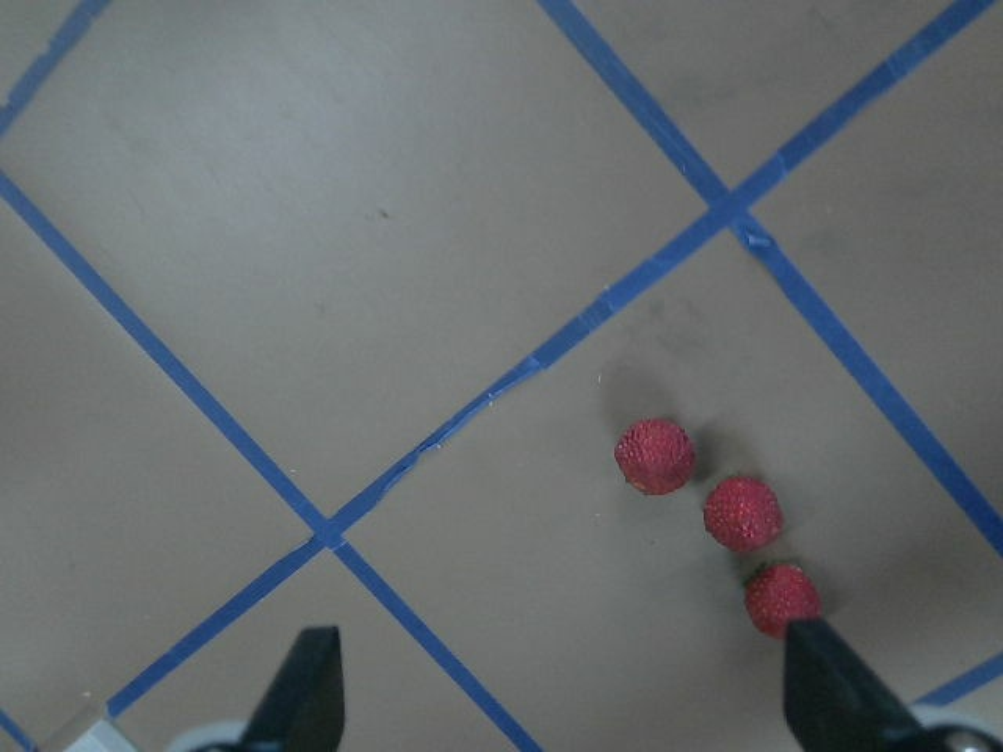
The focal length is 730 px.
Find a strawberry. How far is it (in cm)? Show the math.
Pixel: (655, 458)
Edge pixels: (628, 429), (682, 483)
Apparent size = sqrt((682 - 628)**2 + (483 - 429)**2) = 76 px
Actual size ~ 3.1 cm
Distance = focal length * actual size / apparent size = 730 * 3.1 / 76 = 29.8 cm
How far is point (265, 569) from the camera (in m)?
0.367
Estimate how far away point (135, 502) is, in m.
0.369
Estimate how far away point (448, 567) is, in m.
0.352
